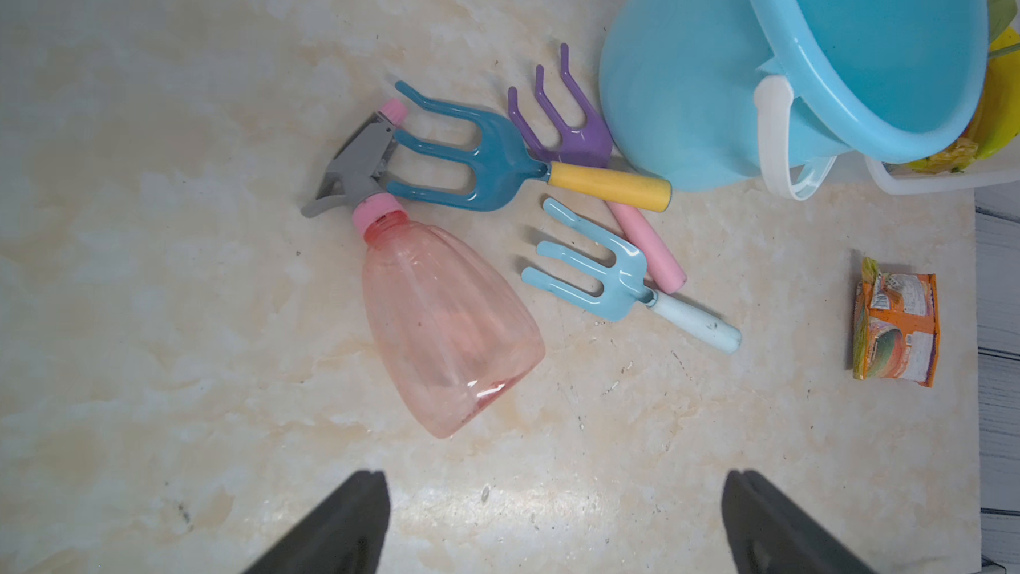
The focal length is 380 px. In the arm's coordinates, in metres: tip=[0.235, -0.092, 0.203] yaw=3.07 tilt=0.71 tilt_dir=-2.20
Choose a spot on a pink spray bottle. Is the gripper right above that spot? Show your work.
Pink spray bottle: pixel (457, 335)
Going straight down, the gripper lands at: (454, 392)
Offset right in the image: about 0.001 m
Offset up in the image: about 0.026 m
Image right, in the arm's axes = (cos(yaw), sin(yaw)) = (cos(3.07), sin(3.07)) = (-0.997, 0.072)
Image up, in the arm's axes = (-sin(yaw), cos(yaw)) = (-0.072, -0.997)
Move = offset right * image right + offset up * image up = 0.001 * (-0.997, 0.072) + 0.026 * (-0.072, -0.997) = (-0.003, -0.026) m
Goal = tip + move = (0.235, -0.092) + (-0.003, -0.026) = (0.232, -0.118) m
Length of the move = sqrt((-0.003)^2 + (-0.026)^2) = 0.026 m
Lined up (within 0.02 m)? 0.026 >= 0.02, so no
